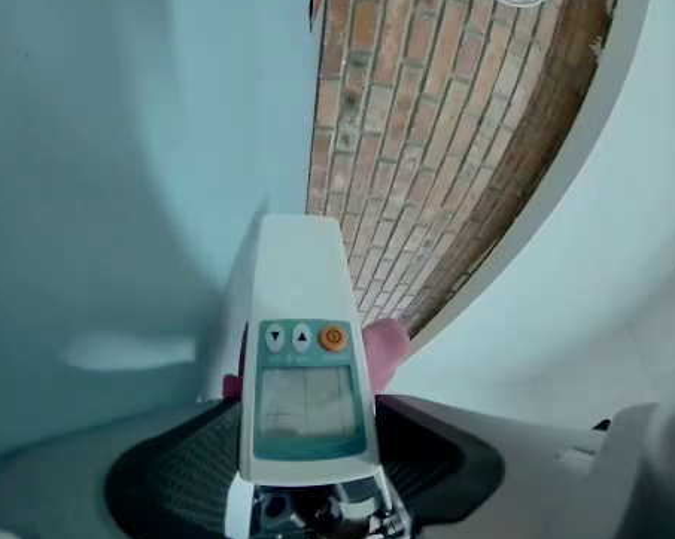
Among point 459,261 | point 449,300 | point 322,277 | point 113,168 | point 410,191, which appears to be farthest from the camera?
point 449,300

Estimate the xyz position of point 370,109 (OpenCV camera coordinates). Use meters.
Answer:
(0.085, -0.377, 0.480)

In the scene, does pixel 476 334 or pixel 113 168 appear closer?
pixel 113 168

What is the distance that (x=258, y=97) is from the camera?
0.135 metres

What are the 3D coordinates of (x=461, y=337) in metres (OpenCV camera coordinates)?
(0.592, 0.310, 0.990)

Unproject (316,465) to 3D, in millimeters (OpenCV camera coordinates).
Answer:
(-6, 73, 66)

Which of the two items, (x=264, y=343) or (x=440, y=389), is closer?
(x=264, y=343)

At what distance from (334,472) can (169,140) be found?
0.135 metres

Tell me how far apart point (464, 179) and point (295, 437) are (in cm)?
72.6

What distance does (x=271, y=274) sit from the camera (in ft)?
0.356

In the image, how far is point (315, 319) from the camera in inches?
3.94

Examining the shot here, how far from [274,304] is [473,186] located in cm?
71.8

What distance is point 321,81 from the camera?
1.411 feet

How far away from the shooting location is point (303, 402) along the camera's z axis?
80 mm

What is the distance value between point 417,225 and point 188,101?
73.4 centimetres

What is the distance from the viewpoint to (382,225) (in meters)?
0.724

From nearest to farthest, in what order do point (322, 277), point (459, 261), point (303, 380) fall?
point (303, 380) → point (322, 277) → point (459, 261)

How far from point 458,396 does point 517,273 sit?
131.7 cm

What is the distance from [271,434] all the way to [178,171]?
0.107 m

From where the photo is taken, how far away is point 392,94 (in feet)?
1.488

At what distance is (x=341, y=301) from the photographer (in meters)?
0.107

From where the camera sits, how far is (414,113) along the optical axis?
483 mm

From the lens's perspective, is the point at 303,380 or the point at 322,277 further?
the point at 322,277
